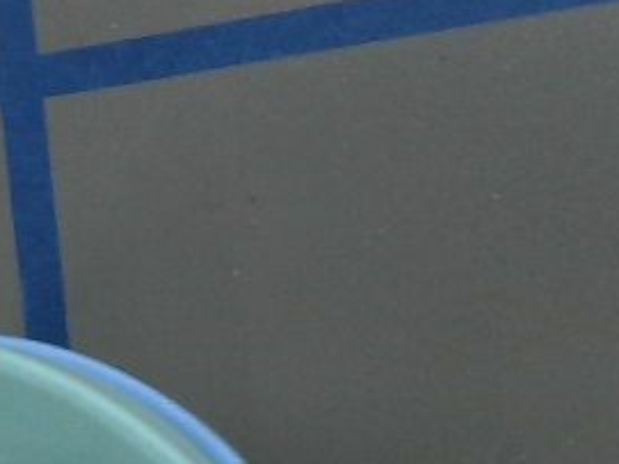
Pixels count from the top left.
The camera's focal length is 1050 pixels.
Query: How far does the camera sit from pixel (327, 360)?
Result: Estimated at 0.219 metres.
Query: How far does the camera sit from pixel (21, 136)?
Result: Estimated at 0.227 metres.
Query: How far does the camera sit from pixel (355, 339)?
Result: Estimated at 0.218 metres.
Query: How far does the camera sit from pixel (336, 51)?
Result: Estimated at 0.222 metres.
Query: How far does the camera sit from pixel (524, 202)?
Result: Estimated at 0.216 metres.
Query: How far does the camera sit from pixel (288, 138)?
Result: Estimated at 0.222 metres.
